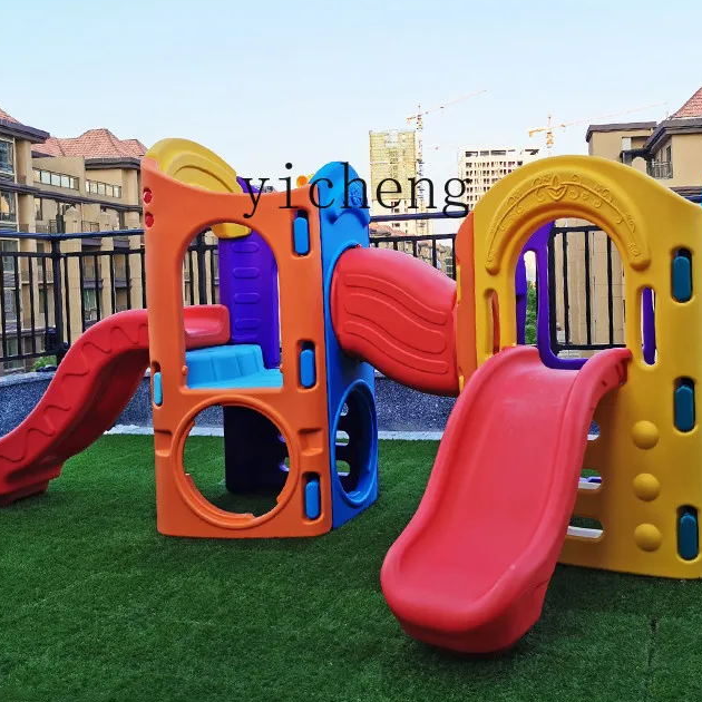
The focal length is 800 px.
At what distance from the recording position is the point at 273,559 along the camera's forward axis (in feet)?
12.2

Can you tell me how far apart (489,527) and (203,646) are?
1057 millimetres

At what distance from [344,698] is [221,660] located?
0.51 meters

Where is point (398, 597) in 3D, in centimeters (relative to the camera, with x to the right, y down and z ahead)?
(15, 77, 252)

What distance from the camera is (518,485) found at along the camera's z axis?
291 centimetres

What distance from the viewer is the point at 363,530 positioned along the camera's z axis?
410 cm

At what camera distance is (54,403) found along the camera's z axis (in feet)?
15.3

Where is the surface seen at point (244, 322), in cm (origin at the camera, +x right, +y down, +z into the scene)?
(-67, -18, 504)

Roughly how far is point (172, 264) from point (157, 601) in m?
1.75

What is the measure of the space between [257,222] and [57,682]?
7.67ft

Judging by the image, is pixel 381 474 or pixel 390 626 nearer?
pixel 390 626

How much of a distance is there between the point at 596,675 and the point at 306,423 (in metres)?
2.02

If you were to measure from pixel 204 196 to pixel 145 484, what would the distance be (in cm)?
212

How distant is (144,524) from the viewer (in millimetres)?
4369

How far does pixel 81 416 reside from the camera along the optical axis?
15.4 feet

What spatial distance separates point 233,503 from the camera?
489 centimetres

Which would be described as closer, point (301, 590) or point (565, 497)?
point (565, 497)

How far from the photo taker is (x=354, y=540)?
12.9ft

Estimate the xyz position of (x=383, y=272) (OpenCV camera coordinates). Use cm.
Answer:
(17, -41, 415)

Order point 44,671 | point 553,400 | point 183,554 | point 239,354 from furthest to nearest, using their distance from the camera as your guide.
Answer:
point 239,354 > point 183,554 > point 553,400 > point 44,671

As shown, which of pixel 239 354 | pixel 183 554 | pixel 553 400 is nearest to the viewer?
pixel 553 400

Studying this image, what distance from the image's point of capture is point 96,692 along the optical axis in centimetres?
242

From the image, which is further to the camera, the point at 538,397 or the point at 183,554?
the point at 183,554
